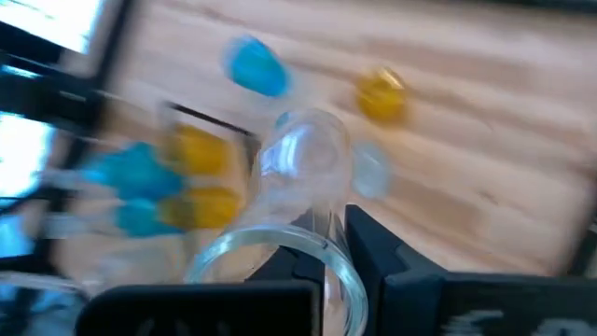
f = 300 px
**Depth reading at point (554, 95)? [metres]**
It's 0.351 m away.

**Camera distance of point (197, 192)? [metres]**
0.415 m or so.

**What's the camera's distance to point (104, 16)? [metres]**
Looks like 0.715 m.

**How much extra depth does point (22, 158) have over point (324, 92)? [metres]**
That's about 0.332 m.

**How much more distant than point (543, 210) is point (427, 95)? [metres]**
Point (427, 95) is 0.063 m farther back.

